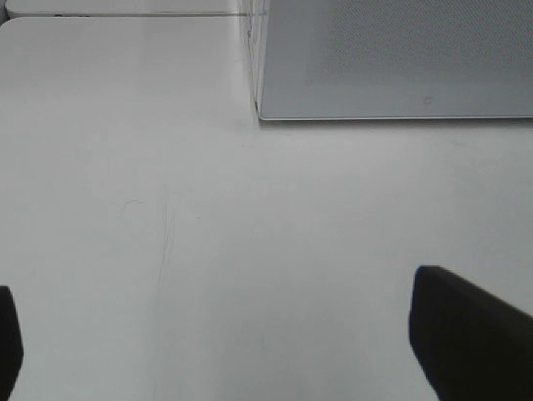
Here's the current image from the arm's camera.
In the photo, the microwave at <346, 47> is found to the right of the gripper.
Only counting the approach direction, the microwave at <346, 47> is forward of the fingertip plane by 37.6 centimeters.
